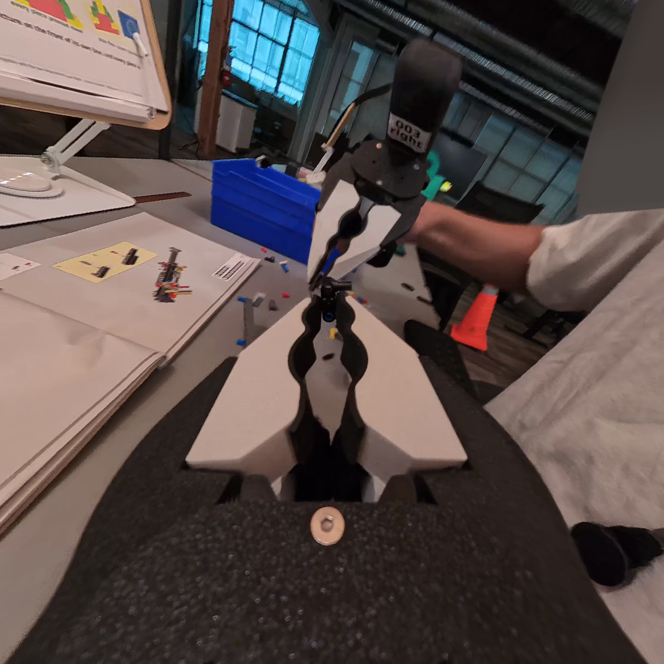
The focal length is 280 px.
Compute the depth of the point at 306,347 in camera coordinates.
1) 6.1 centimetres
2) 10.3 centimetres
2
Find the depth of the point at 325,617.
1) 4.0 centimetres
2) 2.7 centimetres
1
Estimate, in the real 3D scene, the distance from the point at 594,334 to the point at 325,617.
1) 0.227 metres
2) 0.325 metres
2
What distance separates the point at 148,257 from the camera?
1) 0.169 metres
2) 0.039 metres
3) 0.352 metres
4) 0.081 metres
3
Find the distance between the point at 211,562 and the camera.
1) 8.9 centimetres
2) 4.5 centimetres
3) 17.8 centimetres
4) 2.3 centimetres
2
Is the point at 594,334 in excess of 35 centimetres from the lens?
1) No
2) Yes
1
